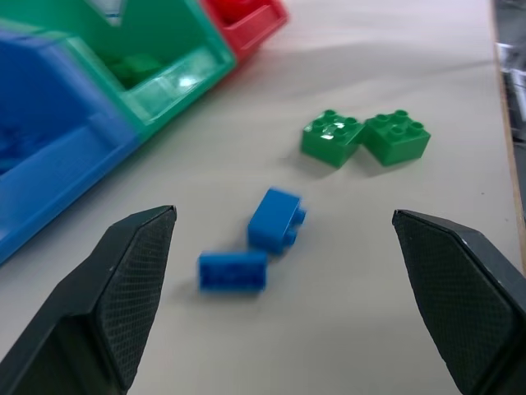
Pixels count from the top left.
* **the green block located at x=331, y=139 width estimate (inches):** 1.5
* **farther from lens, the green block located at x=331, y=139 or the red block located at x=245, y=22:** red block
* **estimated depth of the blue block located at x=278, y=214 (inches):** 6.5
